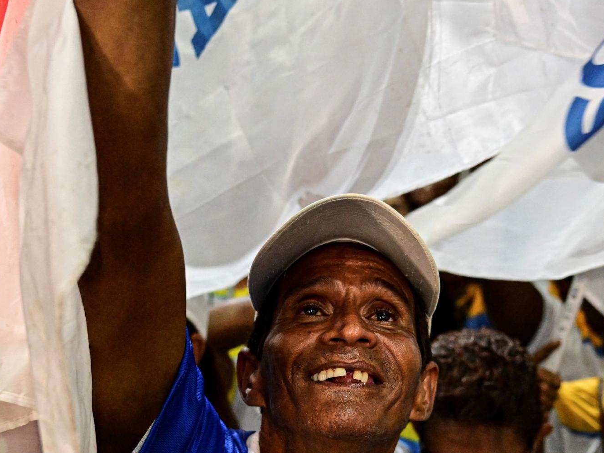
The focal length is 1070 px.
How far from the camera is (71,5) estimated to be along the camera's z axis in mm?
1133

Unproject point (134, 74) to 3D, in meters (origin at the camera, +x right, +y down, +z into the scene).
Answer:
(-0.19, -0.18, 1.23)

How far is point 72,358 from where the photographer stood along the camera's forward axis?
1.16 m

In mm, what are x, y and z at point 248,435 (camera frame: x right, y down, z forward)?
(-102, 400, 2043)

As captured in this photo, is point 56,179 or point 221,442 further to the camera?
point 221,442

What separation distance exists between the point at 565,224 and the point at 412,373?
877 millimetres

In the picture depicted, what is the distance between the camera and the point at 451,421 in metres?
2.72

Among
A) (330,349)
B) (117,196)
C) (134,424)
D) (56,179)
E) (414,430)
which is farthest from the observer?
(414,430)

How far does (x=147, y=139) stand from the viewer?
4.18 ft

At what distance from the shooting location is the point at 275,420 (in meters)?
1.91

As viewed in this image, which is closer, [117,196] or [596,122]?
[117,196]

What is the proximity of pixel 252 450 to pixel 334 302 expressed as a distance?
31 centimetres

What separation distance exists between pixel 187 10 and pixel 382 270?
3.06ft

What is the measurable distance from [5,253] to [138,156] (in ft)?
0.66

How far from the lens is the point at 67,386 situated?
3.69 feet

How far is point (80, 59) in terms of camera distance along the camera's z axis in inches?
44.6

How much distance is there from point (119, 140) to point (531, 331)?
3082 mm

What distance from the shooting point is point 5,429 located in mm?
1301

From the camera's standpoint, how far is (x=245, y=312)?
3.53 m

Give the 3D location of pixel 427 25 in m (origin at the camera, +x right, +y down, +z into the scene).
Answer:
(0.29, -0.47, 2.55)

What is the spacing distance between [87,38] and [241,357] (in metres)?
0.96

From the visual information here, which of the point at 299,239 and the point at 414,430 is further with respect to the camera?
the point at 414,430

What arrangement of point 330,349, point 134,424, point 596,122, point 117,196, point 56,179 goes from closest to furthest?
point 56,179 → point 117,196 → point 134,424 → point 330,349 → point 596,122
